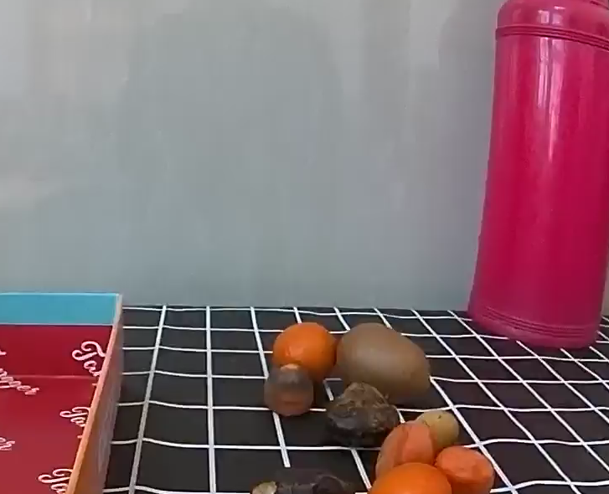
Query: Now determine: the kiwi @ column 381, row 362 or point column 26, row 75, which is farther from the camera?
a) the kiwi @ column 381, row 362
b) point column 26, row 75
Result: b
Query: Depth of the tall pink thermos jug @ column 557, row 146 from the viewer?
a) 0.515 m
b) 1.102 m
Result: a
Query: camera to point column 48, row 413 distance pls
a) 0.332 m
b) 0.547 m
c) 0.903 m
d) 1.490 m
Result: a
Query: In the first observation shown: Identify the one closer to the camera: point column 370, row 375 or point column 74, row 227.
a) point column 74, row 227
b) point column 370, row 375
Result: b
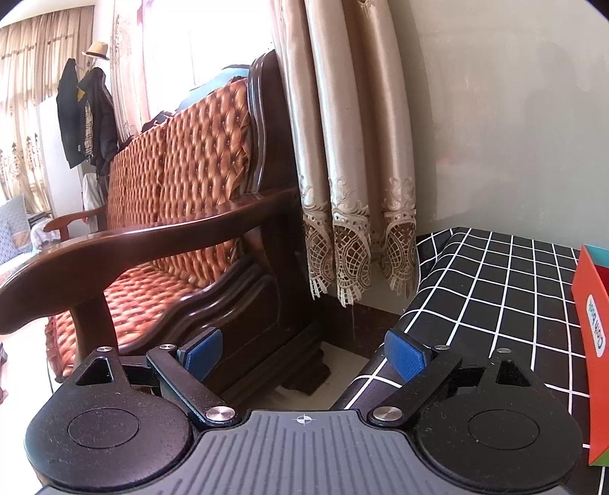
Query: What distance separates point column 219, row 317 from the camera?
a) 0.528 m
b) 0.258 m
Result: a
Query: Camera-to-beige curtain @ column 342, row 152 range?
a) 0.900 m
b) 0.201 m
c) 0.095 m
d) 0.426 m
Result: d
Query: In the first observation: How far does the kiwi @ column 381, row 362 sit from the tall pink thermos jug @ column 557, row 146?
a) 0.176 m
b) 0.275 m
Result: b
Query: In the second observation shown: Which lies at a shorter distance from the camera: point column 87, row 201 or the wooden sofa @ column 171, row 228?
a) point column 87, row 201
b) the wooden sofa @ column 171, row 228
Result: b
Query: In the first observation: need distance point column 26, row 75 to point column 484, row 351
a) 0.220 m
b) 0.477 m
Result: b
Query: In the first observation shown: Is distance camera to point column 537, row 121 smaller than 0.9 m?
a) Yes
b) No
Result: a
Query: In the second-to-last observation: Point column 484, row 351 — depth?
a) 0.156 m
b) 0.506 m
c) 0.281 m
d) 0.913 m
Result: b
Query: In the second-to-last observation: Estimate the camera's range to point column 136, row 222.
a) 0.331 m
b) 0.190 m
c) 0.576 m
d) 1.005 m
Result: c
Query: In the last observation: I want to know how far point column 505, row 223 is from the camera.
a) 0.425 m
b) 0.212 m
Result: a
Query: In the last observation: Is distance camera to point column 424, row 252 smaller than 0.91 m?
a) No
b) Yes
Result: b
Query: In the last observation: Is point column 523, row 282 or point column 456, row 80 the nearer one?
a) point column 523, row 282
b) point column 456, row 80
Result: a
